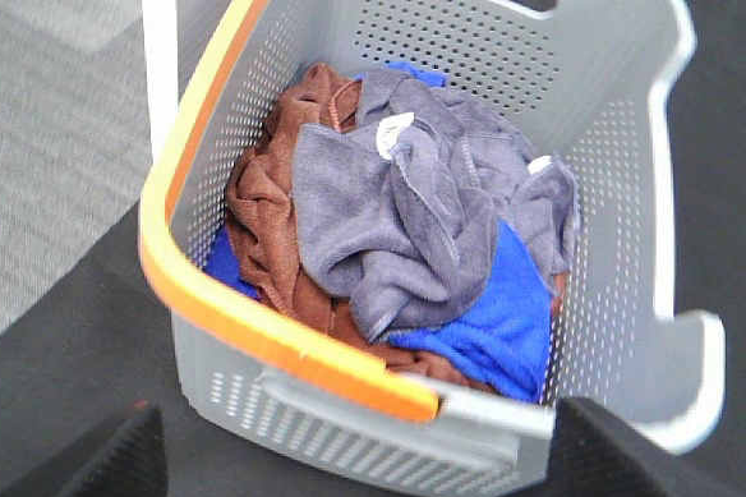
Distance, please: fingertips to the blue cloth at <500, 326>.
Options: 30.1 centimetres | 91.1 centimetres | 63.0 centimetres | 43.6 centimetres
=> 30.1 centimetres
How much do the fingers need to go left or right to get in line with the towel at <397, 217>?
Options: left: 3.0 centimetres | right: 3.0 centimetres
=> right: 3.0 centimetres
Identify whether the orange rim strip at <245, 321> is left or right of the gripper in the image.
Options: left | right
=> left
gap between jaw tips and the grey perforated basket at <335, 423>?
Options: 8.7 centimetres | 36.5 centimetres | 17.9 centimetres
=> 17.9 centimetres
How far must the jaws travel forward to reach the level of the brown cloth at <263, 217>?
Options: 28.6 centimetres | 67.0 centimetres | 43.8 centimetres | 18.7 centimetres
=> 28.6 centimetres
